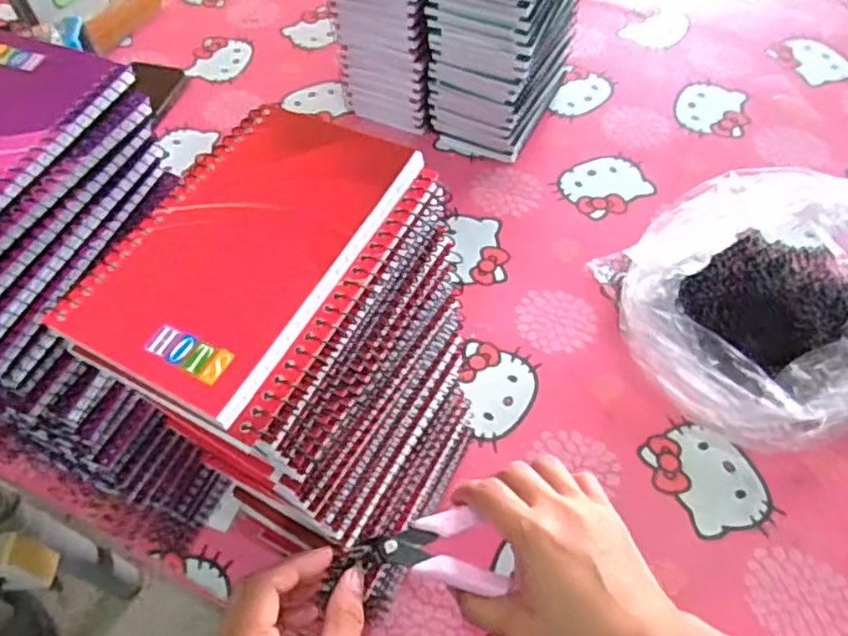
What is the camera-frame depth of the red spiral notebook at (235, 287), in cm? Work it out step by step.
Edges: (333, 122), (135, 383)
Actual span across the view ≈ 12.6 cm
Span in the image = √((333 - 135)² + (383 - 122)²) = 328 px
Focal length ≈ 660 px
Depth = focal length · actual span / span in the image = 660 · 12.6 / 328 = 25.4 cm
